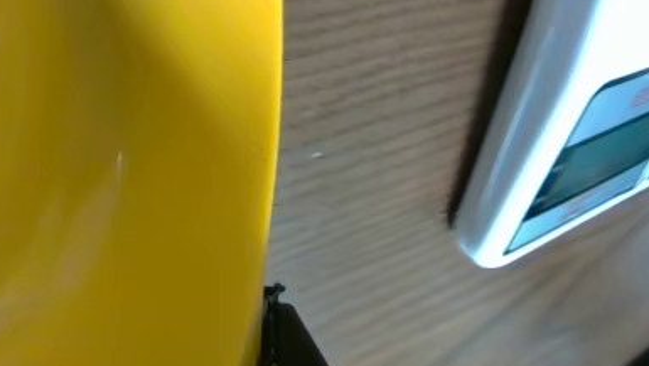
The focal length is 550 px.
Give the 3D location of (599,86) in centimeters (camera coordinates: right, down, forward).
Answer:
(5.7, -2.0, 12.2)

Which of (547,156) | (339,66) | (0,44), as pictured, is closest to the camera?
(0,44)

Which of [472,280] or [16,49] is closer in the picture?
[16,49]

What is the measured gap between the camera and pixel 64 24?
0.07 m

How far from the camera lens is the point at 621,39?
0.12m

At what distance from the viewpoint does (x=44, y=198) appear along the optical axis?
7.3 cm

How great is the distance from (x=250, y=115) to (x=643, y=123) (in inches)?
4.71

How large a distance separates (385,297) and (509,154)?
55mm

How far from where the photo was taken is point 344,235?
0.437ft

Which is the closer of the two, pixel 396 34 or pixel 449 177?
pixel 396 34

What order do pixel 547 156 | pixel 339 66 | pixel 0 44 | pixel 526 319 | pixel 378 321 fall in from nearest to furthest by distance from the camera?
pixel 0 44, pixel 339 66, pixel 547 156, pixel 378 321, pixel 526 319

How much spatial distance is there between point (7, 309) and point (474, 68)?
107 millimetres

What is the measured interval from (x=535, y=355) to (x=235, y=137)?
0.816ft

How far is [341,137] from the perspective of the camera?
11.4cm

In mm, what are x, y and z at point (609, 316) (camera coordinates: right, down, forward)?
(156, 73, 332)

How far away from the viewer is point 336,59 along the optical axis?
0.10 m

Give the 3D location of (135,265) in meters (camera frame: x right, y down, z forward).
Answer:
(-0.029, 0.013, 0.082)

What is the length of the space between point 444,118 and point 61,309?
0.304 ft

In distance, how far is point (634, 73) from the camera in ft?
0.42

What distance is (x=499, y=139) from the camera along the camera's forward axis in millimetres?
135

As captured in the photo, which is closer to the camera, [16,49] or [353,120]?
[16,49]

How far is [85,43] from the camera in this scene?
0.222 ft
